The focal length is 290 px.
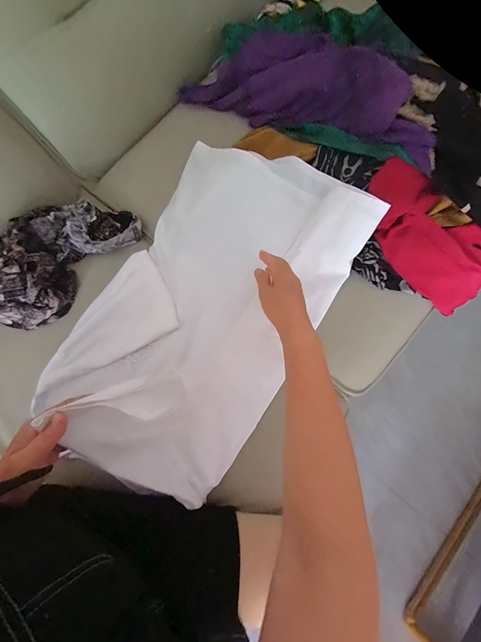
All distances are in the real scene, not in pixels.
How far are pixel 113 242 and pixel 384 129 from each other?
0.505 metres

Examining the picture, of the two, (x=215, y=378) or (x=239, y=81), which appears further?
(x=239, y=81)

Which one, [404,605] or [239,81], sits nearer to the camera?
[239,81]

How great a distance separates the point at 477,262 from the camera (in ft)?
1.594

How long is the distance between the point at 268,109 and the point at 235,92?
0.085m

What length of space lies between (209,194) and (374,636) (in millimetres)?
554

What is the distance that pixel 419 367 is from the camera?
81.5 centimetres

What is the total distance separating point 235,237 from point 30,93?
409 millimetres

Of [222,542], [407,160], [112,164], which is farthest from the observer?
[112,164]

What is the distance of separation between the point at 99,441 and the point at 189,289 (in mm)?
271

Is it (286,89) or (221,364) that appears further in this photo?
(286,89)

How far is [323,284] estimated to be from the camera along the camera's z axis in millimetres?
499

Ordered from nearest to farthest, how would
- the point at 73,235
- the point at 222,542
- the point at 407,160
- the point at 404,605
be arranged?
the point at 222,542 < the point at 407,160 < the point at 73,235 < the point at 404,605

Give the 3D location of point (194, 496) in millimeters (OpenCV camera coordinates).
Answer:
(-69, 265, 434)

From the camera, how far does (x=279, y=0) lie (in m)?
0.662

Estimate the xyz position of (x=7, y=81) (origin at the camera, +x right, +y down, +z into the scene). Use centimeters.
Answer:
(-36.3, -37.4, 44.8)

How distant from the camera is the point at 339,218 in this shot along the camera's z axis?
1.558 ft

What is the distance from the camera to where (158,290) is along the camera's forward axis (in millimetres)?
515

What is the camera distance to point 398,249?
1.643 ft

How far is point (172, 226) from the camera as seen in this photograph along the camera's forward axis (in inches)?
20.84

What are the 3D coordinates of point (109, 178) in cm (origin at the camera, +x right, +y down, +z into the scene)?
(-28.7, -31.2, 62.7)

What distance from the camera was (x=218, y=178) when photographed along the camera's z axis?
20.09 inches

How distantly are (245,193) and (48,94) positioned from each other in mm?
375
